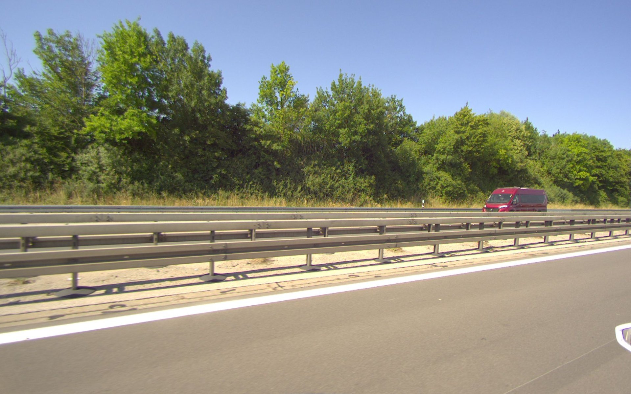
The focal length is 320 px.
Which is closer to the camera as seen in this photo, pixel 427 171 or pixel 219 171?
pixel 219 171

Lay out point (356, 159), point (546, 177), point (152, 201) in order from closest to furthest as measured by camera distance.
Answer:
point (152, 201)
point (356, 159)
point (546, 177)

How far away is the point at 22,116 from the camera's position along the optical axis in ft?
65.1

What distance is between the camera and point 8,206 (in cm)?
1416

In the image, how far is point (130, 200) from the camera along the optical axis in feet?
65.8

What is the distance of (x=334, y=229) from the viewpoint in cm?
909

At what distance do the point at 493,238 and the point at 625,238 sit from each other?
6779 millimetres

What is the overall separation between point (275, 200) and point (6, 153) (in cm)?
1612

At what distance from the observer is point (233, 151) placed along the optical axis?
26.7m

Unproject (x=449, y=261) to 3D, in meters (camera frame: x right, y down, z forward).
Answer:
(3.24, 1.46, 7.97)

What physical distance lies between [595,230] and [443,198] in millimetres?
20232

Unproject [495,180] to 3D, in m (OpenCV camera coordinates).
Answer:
(23.62, -2.37, 42.96)

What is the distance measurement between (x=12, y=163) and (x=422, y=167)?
110ft

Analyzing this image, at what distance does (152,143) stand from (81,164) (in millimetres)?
5321

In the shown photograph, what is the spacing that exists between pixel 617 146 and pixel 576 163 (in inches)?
1451

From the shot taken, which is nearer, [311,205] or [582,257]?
[582,257]

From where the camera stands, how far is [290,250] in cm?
623

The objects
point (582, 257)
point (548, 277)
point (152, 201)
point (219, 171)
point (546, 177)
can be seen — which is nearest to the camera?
point (548, 277)

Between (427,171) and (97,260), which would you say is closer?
(97,260)

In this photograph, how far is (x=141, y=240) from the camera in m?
6.65

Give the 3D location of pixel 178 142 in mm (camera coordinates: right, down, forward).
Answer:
(-9599, -3757, 22286)

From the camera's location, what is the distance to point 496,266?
748 centimetres

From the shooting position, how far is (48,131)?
19483 mm
